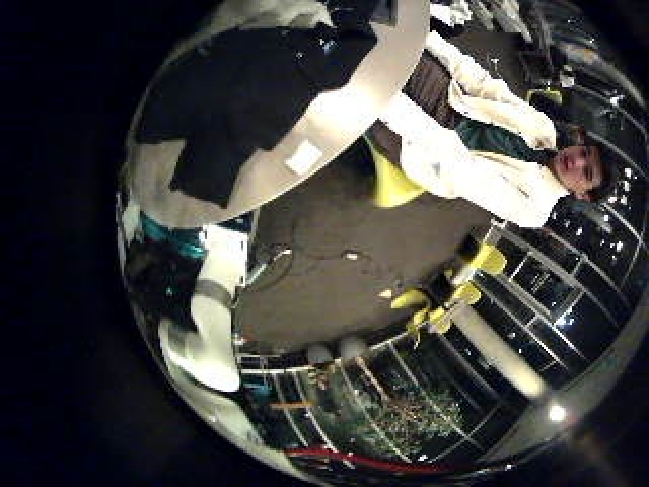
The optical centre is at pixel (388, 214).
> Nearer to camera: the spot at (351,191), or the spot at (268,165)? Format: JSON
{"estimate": "spot at (268,165)"}
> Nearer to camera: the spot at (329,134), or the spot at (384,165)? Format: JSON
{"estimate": "spot at (329,134)"}
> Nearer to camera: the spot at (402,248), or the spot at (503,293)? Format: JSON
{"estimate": "spot at (402,248)"}
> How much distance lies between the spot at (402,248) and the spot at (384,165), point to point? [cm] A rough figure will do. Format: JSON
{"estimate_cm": 125}
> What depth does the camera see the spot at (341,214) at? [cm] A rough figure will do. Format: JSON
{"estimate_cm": 116}
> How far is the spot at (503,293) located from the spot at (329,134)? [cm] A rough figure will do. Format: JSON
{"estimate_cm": 485}
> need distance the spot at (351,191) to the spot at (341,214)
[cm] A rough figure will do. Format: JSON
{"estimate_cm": 19}
